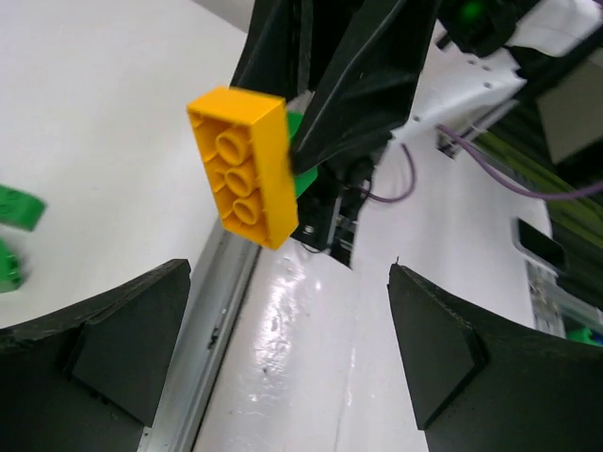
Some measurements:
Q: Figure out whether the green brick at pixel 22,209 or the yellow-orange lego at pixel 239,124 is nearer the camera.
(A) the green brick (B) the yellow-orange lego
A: (B) the yellow-orange lego
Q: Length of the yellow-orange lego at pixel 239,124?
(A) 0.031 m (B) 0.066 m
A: (B) 0.066 m
